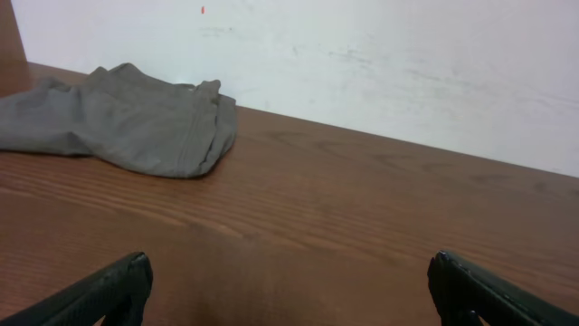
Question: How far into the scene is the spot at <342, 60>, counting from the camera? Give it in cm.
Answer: Around 54 centimetres.

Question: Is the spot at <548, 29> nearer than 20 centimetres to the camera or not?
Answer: no

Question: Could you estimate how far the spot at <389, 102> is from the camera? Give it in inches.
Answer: About 22 inches.

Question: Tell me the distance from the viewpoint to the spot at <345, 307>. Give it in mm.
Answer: About 271 millimetres.

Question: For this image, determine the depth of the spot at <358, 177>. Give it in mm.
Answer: Roughly 460 millimetres.

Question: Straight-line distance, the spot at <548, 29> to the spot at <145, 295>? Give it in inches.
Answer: 27 inches

